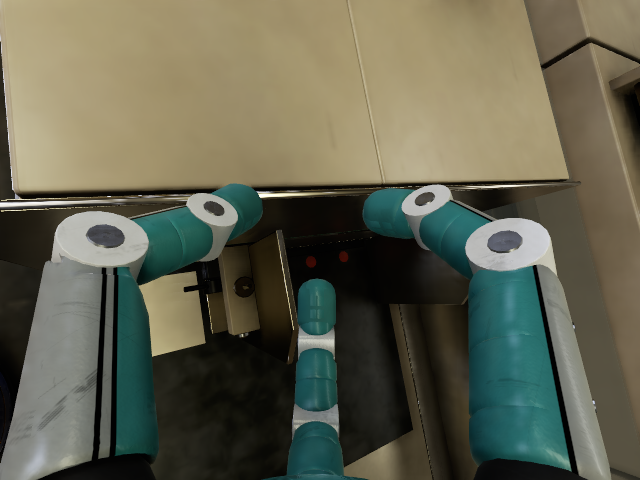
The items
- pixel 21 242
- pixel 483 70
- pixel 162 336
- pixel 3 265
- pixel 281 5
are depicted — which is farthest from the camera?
pixel 3 265

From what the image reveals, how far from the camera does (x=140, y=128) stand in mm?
194

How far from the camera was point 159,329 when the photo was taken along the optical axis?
50.0 centimetres

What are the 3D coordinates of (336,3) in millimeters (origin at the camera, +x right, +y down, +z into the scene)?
(15, -217, 289)

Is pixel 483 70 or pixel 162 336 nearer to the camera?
pixel 483 70

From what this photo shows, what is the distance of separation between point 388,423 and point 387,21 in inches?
27.75

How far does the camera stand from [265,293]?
0.400m

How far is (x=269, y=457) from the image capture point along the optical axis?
54.6 cm

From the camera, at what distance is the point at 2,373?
100.1 cm

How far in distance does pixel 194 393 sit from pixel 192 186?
43.2 cm

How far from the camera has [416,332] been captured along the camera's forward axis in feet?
2.499

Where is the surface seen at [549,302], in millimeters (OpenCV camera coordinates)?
(44, 12, 60)

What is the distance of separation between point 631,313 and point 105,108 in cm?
113.2

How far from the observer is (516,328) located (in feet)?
0.189

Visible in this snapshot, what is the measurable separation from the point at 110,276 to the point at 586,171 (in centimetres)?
110.7

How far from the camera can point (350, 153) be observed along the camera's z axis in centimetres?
26.8

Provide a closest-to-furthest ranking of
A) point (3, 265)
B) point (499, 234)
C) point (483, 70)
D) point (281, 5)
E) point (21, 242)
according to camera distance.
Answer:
point (499, 234) < point (21, 242) < point (281, 5) < point (483, 70) < point (3, 265)

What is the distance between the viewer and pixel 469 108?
35.9 cm

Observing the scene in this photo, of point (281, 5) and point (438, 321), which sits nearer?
point (281, 5)

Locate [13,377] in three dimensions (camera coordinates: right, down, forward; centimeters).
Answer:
(-101.6, 45.6, 104.6)

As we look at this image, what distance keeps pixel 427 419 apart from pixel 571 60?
3.294 ft

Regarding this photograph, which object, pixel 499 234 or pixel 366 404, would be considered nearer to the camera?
pixel 499 234

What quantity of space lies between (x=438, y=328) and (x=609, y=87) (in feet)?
2.524
